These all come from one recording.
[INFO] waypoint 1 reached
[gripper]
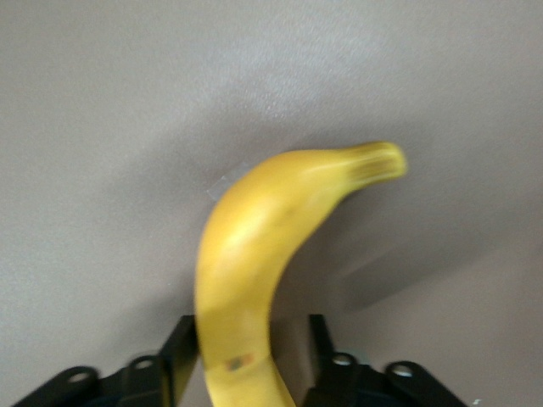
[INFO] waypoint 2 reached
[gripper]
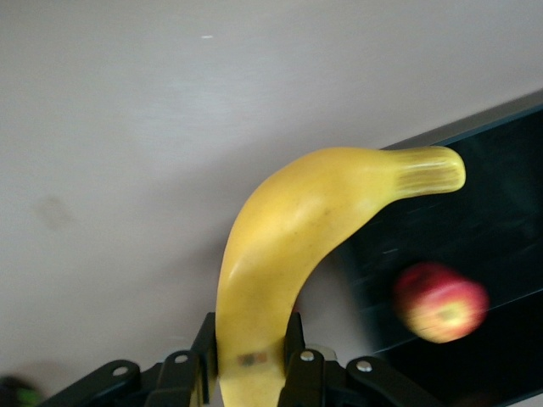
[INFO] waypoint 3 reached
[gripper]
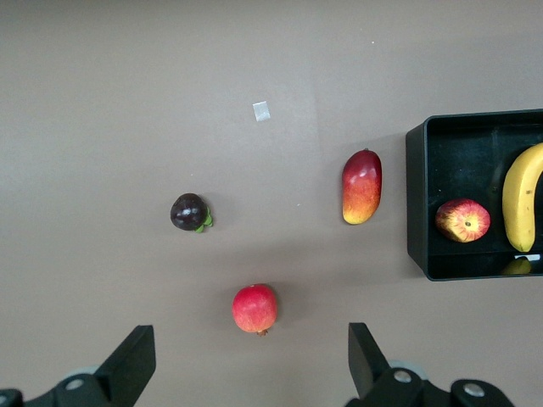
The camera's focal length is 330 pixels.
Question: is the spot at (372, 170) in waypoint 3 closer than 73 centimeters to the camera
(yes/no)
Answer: yes

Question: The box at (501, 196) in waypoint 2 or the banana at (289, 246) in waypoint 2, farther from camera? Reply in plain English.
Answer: Of the pair the box at (501, 196) in waypoint 2 and the banana at (289, 246) in waypoint 2, the one farther out is the box.

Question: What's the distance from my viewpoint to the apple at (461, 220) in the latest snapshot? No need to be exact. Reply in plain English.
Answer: Looking through the camera, the apple at (461, 220) in the latest snapshot is about 51 centimeters away.

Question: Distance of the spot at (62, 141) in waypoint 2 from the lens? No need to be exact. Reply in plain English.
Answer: Relative to the camera, the spot at (62, 141) in waypoint 2 sits at a depth of 29 centimeters.

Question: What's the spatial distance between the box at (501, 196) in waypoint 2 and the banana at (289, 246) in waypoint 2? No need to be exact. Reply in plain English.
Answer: A string stretched from the box at (501, 196) in waypoint 2 to the banana at (289, 246) in waypoint 2 would measure 33 centimeters.

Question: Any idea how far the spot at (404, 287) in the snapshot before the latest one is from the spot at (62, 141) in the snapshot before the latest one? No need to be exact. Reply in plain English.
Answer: In the real scene, the spot at (404, 287) in the snapshot before the latest one and the spot at (62, 141) in the snapshot before the latest one are separated by 35 centimeters, point to point.

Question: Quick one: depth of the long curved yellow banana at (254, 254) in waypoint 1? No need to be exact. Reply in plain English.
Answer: The camera sees the long curved yellow banana at (254, 254) in waypoint 1 at a depth of 12 centimeters.

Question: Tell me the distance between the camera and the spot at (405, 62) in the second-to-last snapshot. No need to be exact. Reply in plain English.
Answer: Along the camera's viewing axis, the spot at (405, 62) in the second-to-last snapshot is 30 centimeters out.

